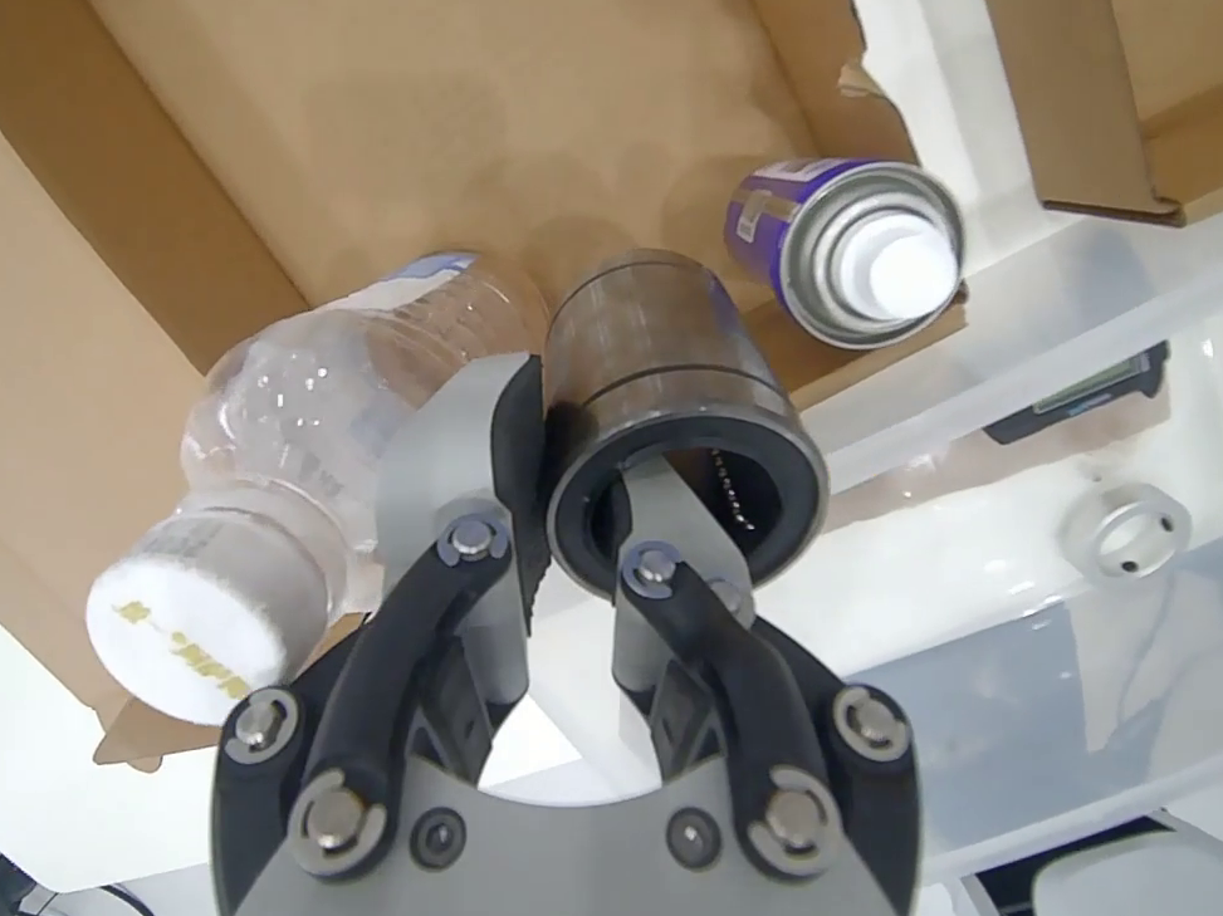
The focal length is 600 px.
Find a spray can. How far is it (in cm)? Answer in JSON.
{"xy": [852, 251], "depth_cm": 12.7}
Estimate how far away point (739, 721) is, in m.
0.070
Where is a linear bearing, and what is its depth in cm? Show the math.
Position in the image: (652, 352)
Opposite edges: (545, 428), (797, 411)
Apparent size = √((797 - 545)² + (428 - 411)²) = 253 px
True size ≈ 5.0 cm
Depth = focal length × true size / apparent size = 600 × 5.0 / 253 = 11.9 cm
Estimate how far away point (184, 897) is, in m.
1.797
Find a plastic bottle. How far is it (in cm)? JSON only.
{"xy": [327, 411], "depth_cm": 11.3}
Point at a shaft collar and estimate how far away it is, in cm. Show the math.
Position in the image: (1125, 530)
Opposite edges: (1058, 545), (1189, 519)
Apparent size = √((1189 - 1058)² + (545 - 519)²) = 134 px
True size ≈ 5.4 cm
Depth = focal length × true size / apparent size = 600 × 5.4 / 134 = 24.2 cm
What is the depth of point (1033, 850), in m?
0.214
